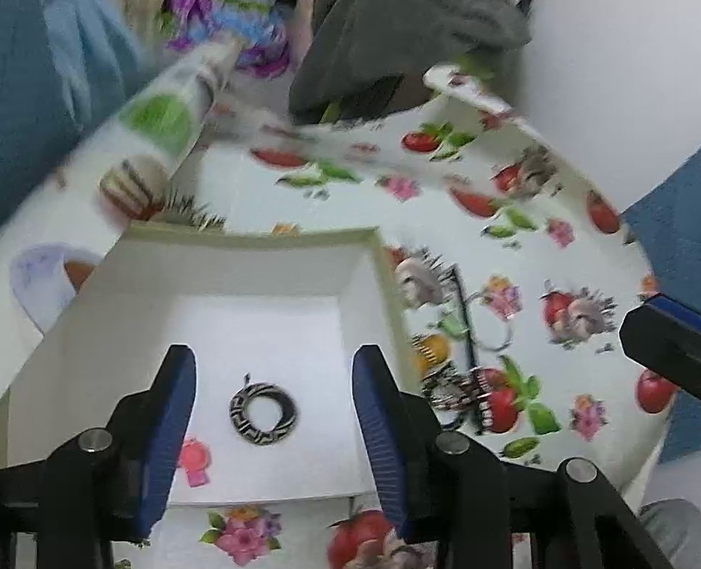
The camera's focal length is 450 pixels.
How far is point x=49, y=155 from me, looking through this camera, in inches? No need to be exact. Don't use digits.
Fourteen inches
Point x=537, y=354 further away than point x=458, y=74? (yes/no)
No
Point x=586, y=93 — depth, in inches? No need to be exact. Don't use digits.
Twenty-nine inches
Estimate the distance between the camera and point x=358, y=250. (in inches) No need to be exact. Don't use digits.
Thirteen inches
